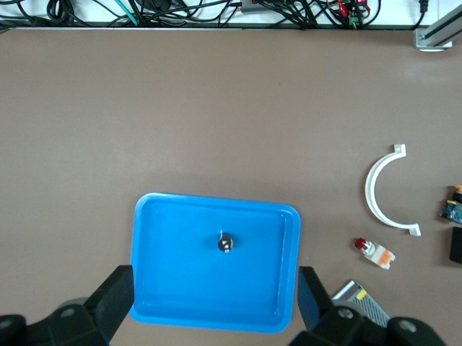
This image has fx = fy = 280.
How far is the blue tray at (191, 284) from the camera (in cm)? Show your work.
True size ≈ 26.4 cm
Opposite edges: (208, 327), (219, 198)
Apparent size = √((219 - 208)² + (327 - 198)²) = 129 px
Depth = focal length × true size / apparent size = 280 × 26.4 / 129 = 57.3 cm
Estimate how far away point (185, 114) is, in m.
0.587
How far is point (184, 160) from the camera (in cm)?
58.7
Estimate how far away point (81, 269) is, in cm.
57.7
